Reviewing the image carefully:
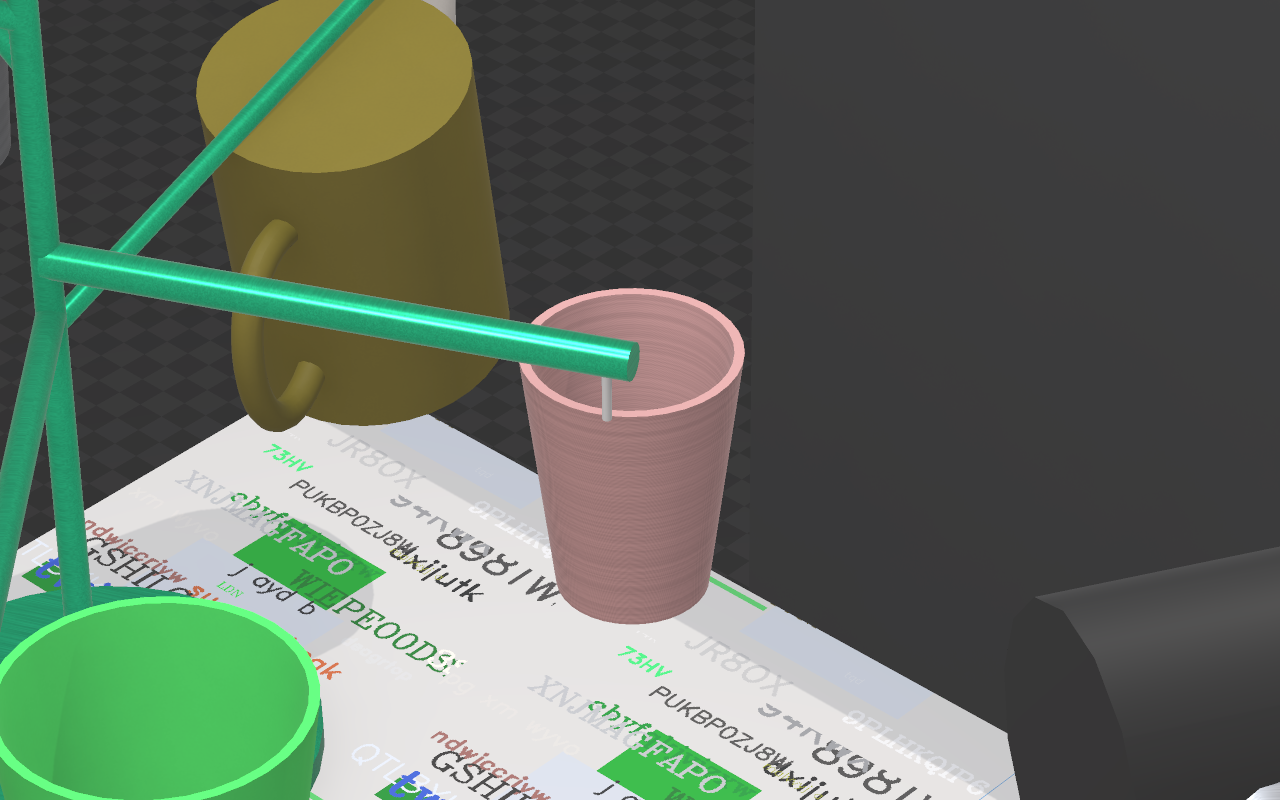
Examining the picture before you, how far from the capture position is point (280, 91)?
1.449 meters

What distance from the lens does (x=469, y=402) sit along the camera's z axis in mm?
2868

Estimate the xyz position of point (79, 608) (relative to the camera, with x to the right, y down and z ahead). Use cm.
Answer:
(-17.2, 6.4, 145.6)

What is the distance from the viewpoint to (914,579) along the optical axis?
1.883 meters

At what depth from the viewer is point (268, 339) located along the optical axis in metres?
1.499

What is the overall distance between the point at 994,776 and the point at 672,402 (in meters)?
0.170

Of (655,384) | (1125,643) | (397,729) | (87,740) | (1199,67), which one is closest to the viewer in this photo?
(1125,643)

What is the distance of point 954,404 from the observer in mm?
1820

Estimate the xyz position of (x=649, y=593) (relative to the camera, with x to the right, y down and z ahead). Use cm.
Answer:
(0.3, 5.7, 139.9)

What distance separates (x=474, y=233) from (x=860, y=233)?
36.0 cm

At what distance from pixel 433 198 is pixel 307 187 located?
0.042m

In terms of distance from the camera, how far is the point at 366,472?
1620 mm

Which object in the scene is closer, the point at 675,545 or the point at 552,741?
the point at 675,545

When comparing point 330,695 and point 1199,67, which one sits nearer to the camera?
point 330,695

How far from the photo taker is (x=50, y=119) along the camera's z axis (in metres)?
3.135

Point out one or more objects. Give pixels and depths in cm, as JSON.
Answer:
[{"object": "mug", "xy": [355, 206], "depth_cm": 144.1}]

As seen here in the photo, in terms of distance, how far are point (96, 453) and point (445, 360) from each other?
135.4 cm

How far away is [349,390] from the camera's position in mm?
1498
